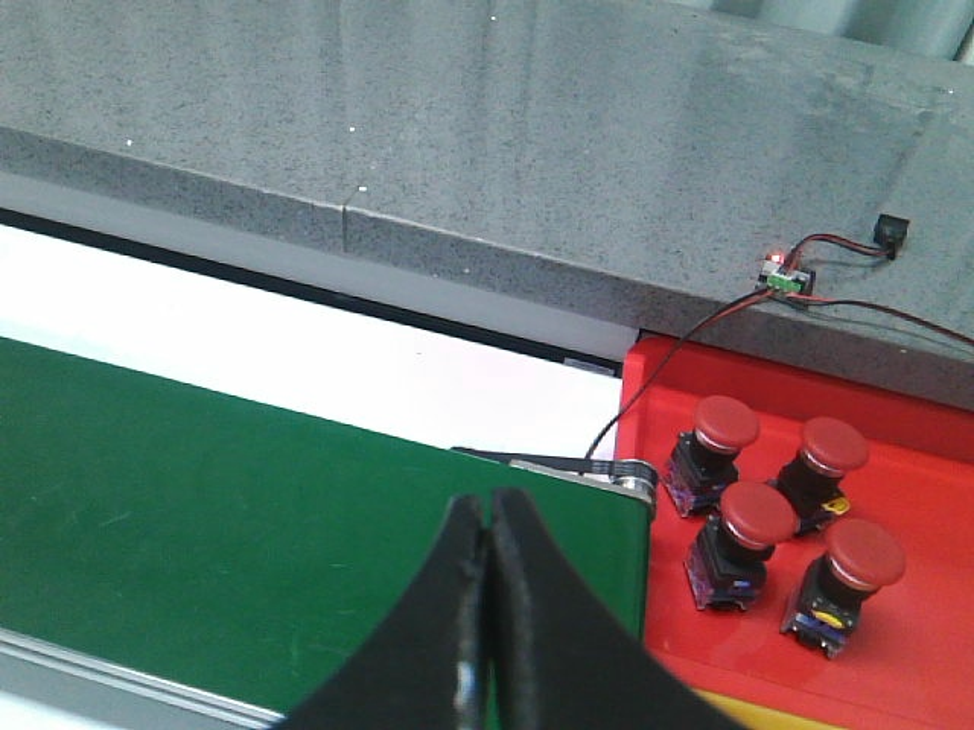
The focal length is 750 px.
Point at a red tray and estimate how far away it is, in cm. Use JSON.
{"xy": [904, 669], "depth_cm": 40.9}
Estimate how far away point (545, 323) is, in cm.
54.9
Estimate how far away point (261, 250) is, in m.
0.57
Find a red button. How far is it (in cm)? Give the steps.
Location: (725, 425)
Edge pixels: (694, 423), (758, 423)
Apparent size = 758 - 694 = 64 px
True size ≈ 3.6 cm
Distance from the camera = focal length · true size / apparent size = 750 · 3.6 / 64 = 42.2 cm
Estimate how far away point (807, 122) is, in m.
0.73
